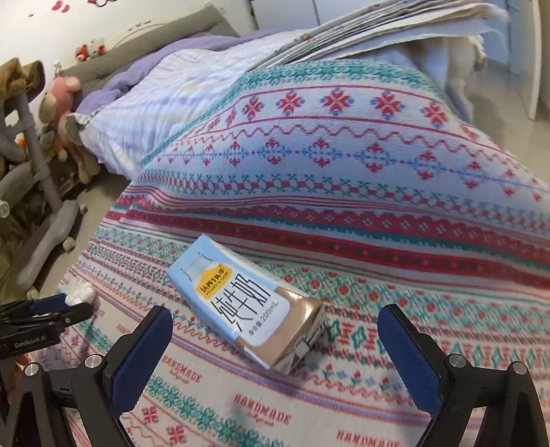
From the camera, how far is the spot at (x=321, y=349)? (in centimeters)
About 12.7 cm.
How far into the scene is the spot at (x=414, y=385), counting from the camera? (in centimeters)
Looks like 6.2 cm.
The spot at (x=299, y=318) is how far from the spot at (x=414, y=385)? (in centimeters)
Looks like 6.3 cm.
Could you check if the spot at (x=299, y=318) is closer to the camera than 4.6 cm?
no
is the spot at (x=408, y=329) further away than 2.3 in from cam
yes
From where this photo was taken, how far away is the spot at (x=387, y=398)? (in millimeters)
It's about 97 mm away.
